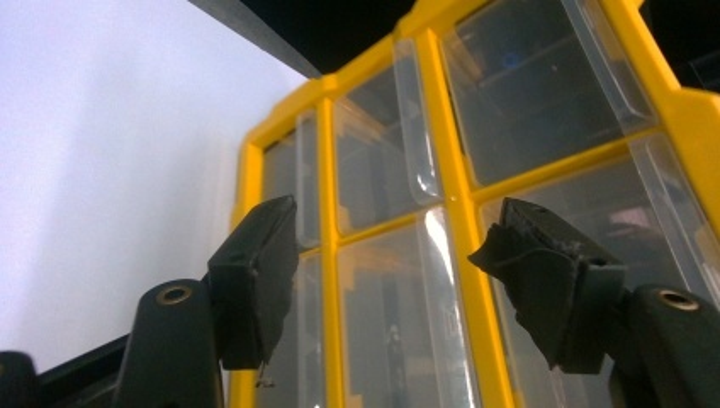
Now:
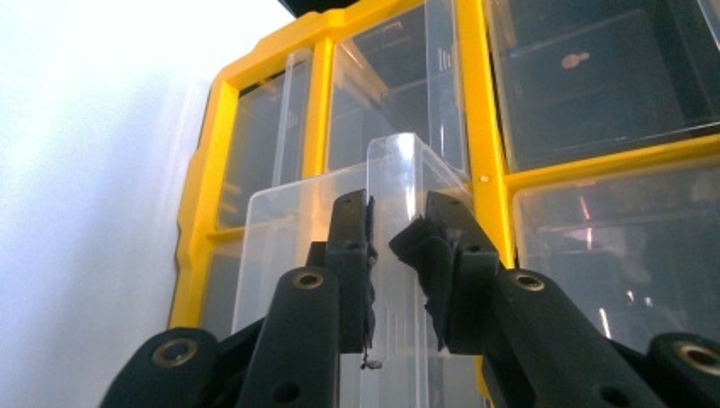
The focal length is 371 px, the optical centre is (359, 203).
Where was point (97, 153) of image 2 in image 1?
[161, 221]
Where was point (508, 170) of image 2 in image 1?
[473, 188]
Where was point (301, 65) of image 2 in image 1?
[308, 122]
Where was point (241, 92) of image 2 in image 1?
[265, 150]
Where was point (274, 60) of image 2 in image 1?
[286, 121]
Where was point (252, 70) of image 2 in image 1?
[270, 132]
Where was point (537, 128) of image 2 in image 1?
[491, 151]
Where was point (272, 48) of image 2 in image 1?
[283, 112]
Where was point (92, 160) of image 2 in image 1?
[158, 227]
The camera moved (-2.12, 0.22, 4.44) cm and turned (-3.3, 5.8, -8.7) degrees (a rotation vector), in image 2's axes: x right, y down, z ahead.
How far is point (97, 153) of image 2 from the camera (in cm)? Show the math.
In image 1: (161, 221)
Lens distortion: small
With the camera's turn undone = (161, 221) rotated by (3.3, -5.8, 8.7) degrees = (111, 165)
Shift in x = 111 - 97 = 14 px
Pixels from centre = 111 - 359 = -248 px
Depth = (focal length * move right - pixels from centre * move ahead) / shift = (371 * (-2.12) - (-248) * 4.44) / 14 = (-786.52 - (-1101.12)) / 14 = 314.6 / 14 = 22.5 cm
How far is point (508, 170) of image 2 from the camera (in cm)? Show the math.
In image 1: (473, 188)
Lens distortion: small
With the camera's turn undone = (473, 188) rotated by (3.3, -5.8, 8.7) degrees = (436, 181)
Shift in x = 436 - 508 = -72 px
Pixels from centre = 436 - 359 = 77 px
Depth = (focal length * move right - pixels from centre * move ahead) / shift = (371 * (-2.12) - 77 * 4.44) / (-72) = (-786.52 - 341.88) / (-72) = -1128.4 / (-72) = 15.7 cm
